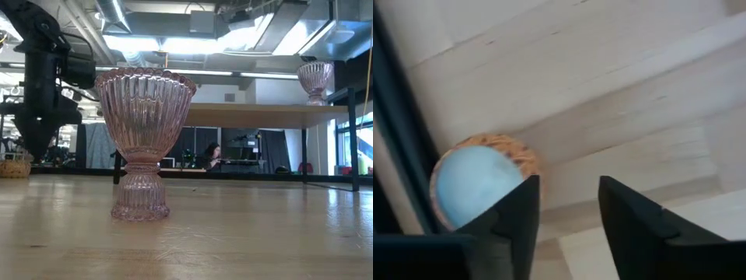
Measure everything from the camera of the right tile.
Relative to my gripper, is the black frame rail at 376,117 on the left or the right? Left.
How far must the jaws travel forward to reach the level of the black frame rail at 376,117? 65 mm.
